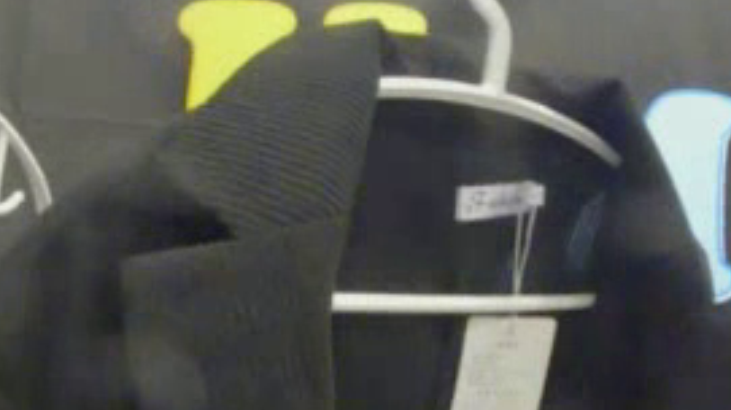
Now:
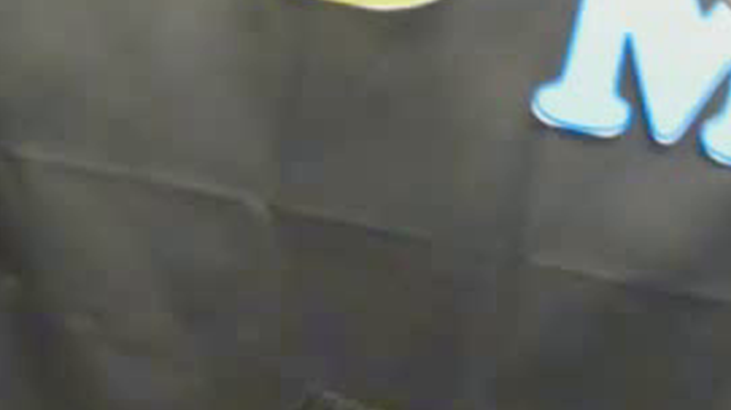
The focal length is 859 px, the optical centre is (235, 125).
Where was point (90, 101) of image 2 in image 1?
hidden
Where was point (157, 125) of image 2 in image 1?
hidden
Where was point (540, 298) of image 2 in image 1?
out of view
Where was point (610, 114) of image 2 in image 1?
hidden
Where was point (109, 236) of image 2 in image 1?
out of view
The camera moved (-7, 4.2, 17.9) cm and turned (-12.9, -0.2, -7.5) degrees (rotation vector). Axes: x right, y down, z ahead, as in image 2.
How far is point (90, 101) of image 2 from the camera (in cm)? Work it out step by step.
Same point in image 1: hidden, so can't triangulate
Depth by eye ≈ 105.8 cm
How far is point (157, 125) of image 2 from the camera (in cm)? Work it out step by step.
Same point in image 1: hidden, so can't triangulate
Depth by eye ≈ 105.3 cm
